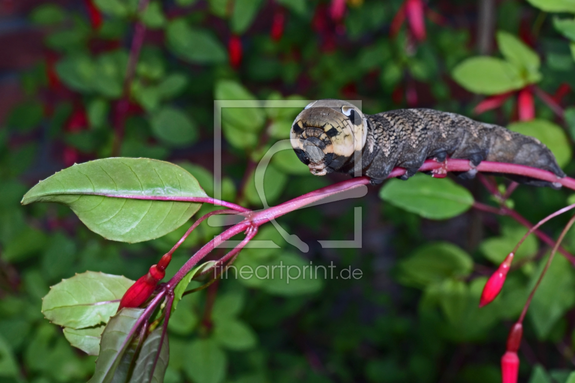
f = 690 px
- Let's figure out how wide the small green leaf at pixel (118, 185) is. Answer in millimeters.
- 18 mm
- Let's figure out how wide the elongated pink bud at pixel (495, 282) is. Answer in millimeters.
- 4 mm
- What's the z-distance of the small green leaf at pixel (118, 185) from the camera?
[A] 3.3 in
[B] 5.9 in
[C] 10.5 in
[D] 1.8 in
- [B] 5.9 in
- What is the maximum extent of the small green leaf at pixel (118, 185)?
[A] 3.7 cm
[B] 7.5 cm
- [A] 3.7 cm
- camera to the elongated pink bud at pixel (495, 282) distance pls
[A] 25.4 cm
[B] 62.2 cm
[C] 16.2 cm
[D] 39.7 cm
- [C] 16.2 cm
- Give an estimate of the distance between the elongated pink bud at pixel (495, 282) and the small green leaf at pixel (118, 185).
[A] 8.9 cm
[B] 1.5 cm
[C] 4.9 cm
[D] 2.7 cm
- [A] 8.9 cm
